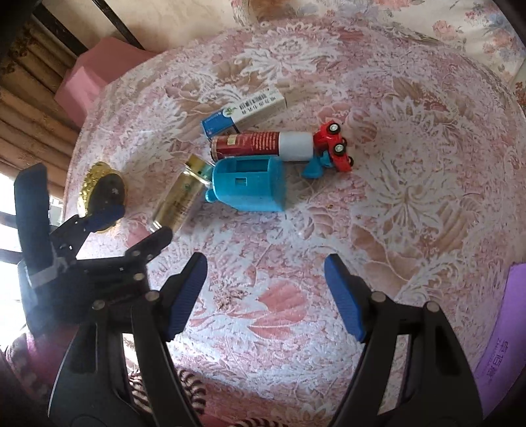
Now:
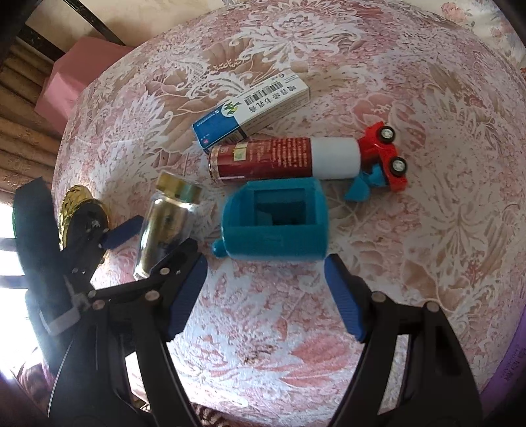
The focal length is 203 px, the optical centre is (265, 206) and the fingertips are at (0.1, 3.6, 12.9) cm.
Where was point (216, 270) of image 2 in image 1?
[207, 227]
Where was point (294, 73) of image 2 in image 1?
[276, 88]
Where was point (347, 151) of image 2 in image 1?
[304, 141]
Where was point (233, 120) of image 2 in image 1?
[230, 119]
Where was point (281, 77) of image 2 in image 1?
[267, 90]
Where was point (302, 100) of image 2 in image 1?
[280, 107]
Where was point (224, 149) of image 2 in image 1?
[221, 137]
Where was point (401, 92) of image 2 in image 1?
[360, 101]
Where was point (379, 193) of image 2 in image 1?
[331, 173]
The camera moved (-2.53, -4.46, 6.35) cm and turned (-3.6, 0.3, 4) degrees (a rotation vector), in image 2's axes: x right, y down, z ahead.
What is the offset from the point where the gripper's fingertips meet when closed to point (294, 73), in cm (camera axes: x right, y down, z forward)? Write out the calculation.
In image 1: (276, 88)
Lens distortion: too large to triangulate
Depth by eye ≈ 15.8 cm
Right of the camera ≈ 2.7 cm
Down from the camera ≈ -12.3 cm
Offset = (right, down, depth) - fingertips = (2.7, -12.3, 15.8) - (0.1, 3.6, 12.9) = (2.6, -15.9, 2.9) cm
Would closing now pinch that exact spot? no
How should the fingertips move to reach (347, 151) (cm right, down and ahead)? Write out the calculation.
In image 1: (304, 141)
Lens distortion: too large to triangulate
Depth by eye ≈ 13.4 cm
Right of the camera ≈ 5.9 cm
Down from the camera ≈ -3.9 cm
Offset = (right, down, depth) - fingertips = (5.9, -3.9, 13.4) - (0.1, 3.6, 12.9) = (5.8, -7.5, 0.5) cm
Would closing now pinch that exact spot? no
